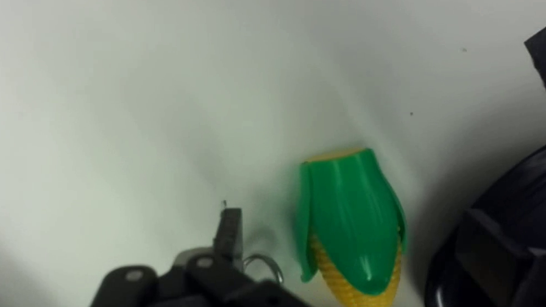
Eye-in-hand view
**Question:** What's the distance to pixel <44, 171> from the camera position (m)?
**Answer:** Roughly 0.170 metres from the viewpoint.

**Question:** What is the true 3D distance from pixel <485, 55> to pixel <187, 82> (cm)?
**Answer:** 15.2 centimetres

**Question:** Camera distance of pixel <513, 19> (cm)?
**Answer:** I'd say 21.4 centimetres.

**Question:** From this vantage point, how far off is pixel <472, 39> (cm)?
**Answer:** The camera is 20.9 centimetres from pixel <472, 39>.

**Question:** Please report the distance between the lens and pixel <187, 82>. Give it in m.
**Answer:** It's roughly 0.181 metres from the lens.

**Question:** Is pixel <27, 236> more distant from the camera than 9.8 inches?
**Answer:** no

